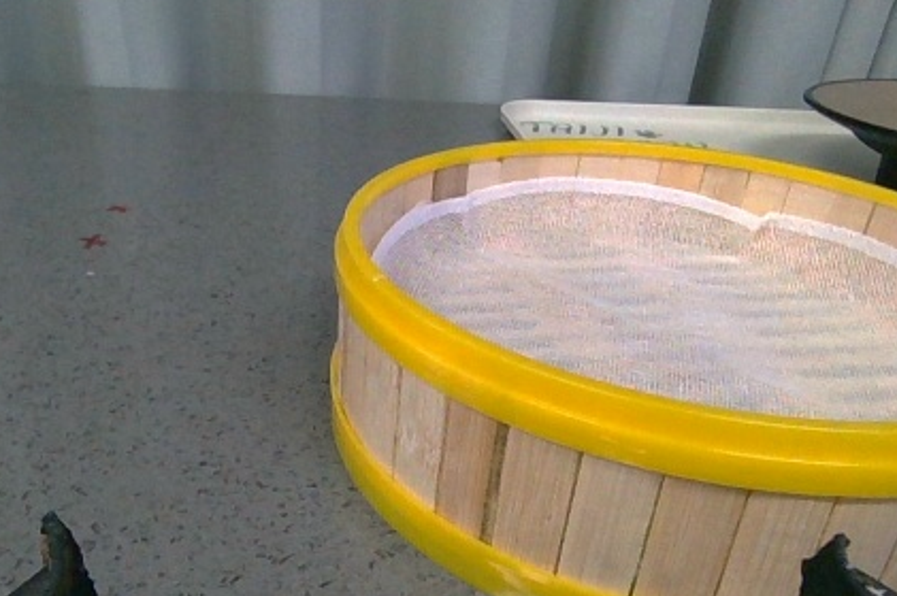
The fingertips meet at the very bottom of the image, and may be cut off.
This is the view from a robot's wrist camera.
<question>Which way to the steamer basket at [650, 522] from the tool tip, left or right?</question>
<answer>right</answer>
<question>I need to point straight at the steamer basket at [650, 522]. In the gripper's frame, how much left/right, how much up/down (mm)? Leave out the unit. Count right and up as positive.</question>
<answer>(54, -45)</answer>
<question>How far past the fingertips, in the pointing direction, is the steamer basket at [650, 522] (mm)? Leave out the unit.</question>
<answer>71</answer>
